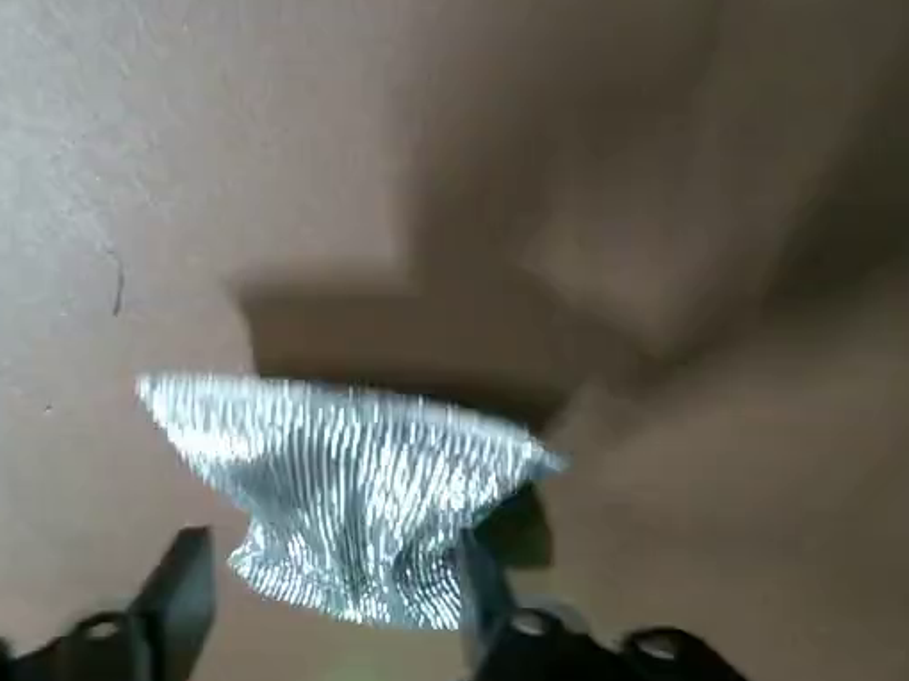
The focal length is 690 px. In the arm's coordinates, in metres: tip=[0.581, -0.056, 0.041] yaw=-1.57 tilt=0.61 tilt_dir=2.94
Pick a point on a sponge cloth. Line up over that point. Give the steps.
Sponge cloth: at (357, 478)
Spot straight below the gripper: (339, 549)
Offset right in the picture ≈ 0.004 m
Offset up in the picture ≈ 0.022 m
Picture right, in the arm's axes = (cos(yaw), sin(yaw)) = (cos(-1.57), sin(-1.57)) = (0.001, -1.000)
Picture up, in the arm's axes = (-sin(yaw), cos(yaw)) = (1.000, 0.001)
Move = offset right × picture right + offset up × picture up = 0.004 × (0.001, -1.000) + 0.022 × (1.000, 0.001) = (0.022, -0.004) m
Target = tip + move = (0.581, -0.056) + (0.022, -0.004) = (0.603, -0.060) m
Distance to move = √(0.022² + (-0.004)²) = 0.022 m
Lined up before moving (within 0.02 m)? 0.022 ≥ 0.02, so no
